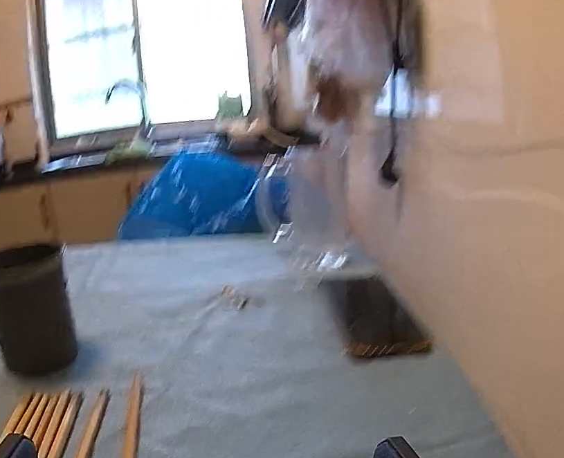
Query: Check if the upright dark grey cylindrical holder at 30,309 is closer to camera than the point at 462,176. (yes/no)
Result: yes
